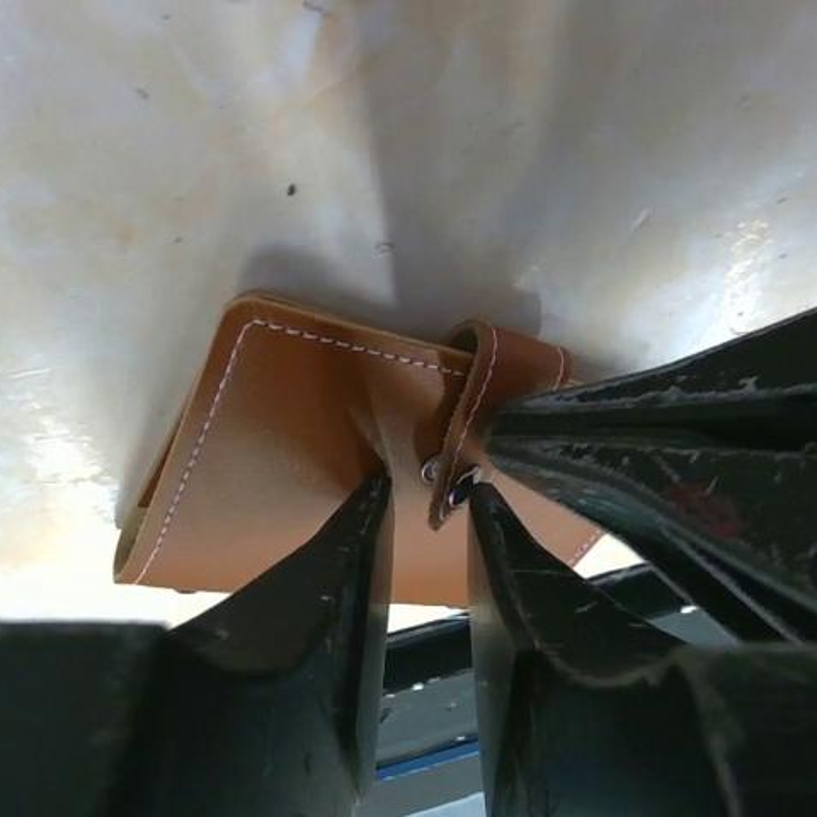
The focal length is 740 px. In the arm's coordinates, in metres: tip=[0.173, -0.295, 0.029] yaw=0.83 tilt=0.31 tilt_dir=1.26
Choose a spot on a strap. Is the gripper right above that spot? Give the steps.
Strap: pixel (474, 383)
Going straight down, the gripper lands at: (416, 486)
Error right in the image: about 0.012 m
Error up in the image: about 0.026 m
Image right, in the arm's axes = (cos(yaw), sin(yaw)) = (cos(0.83), sin(0.83)) = (0.675, 0.738)
Image up, in the arm's axes = (-sin(yaw), cos(yaw)) = (-0.738, 0.675)
Move = error right * image right + error up * image up = 0.012 * (0.675, 0.738) + 0.026 * (-0.738, 0.675) = (-0.011, 0.026) m
Target = tip + move = (0.173, -0.295) + (-0.011, 0.026) = (0.162, -0.269) m
Distance to move = sqrt((-0.011)^2 + 0.026^2) = 0.028 m
Lined up (within 0.02 m)? 0.028 >= 0.02, so no
